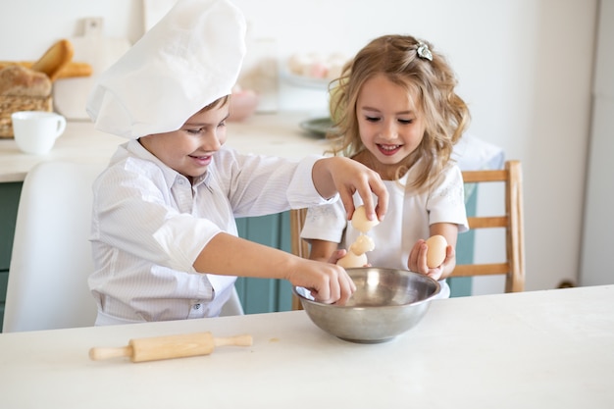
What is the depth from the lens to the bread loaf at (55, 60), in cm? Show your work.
Edges: (68, 40), (41, 72)
Physical span across the view ~ 11.4 cm
Apparent span = sqrt((68 - 41)**2 + (72 - 40)**2) = 42 px
Focal length ~ 820 px
Distance from the camera = focal length * physical span / apparent span = 820 * 11.4 / 42 = 222.6 cm
